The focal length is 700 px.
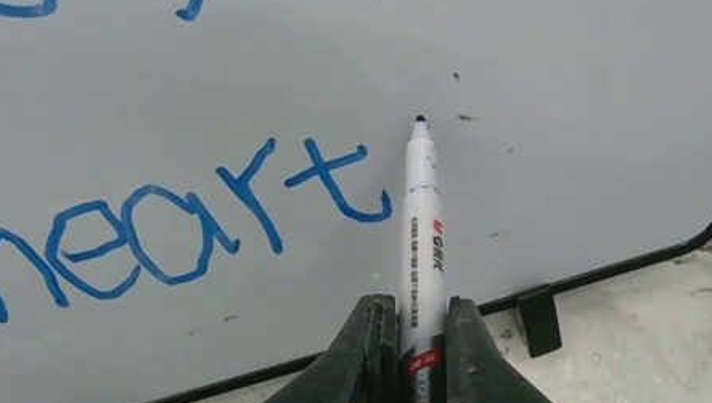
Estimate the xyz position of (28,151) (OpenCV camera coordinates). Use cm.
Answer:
(-8.3, -1.3, 19.1)

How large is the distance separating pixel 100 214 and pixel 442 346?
129mm

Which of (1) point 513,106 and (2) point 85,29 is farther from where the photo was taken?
(1) point 513,106

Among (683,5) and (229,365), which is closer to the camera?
(683,5)

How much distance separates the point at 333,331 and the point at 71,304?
0.267ft

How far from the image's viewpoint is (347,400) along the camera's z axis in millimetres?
86

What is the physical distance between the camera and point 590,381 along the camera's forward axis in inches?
10.32

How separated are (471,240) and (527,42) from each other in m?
0.069

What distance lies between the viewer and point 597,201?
8.78 inches

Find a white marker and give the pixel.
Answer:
(420, 227)

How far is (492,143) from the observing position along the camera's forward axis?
0.674 feet

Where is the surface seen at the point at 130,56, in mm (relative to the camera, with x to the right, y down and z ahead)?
(-54, -35, 179)

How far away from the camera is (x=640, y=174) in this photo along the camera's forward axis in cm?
21.8

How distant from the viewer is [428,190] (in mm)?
168

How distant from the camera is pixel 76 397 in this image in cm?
24.5

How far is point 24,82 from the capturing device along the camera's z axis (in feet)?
0.589

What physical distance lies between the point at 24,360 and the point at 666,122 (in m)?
0.215

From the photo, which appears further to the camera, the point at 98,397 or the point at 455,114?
the point at 98,397
